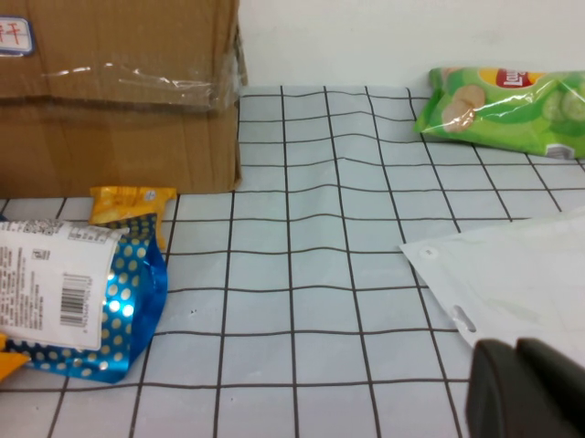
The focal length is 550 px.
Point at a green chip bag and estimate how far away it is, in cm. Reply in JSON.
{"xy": [523, 111], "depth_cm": 54.9}
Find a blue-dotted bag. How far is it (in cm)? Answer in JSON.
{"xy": [134, 298], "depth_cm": 34.6}
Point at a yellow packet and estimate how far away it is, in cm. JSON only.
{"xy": [114, 203], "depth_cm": 44.8}
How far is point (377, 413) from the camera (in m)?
0.350
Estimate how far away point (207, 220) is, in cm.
47.3
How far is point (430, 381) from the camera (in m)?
0.370
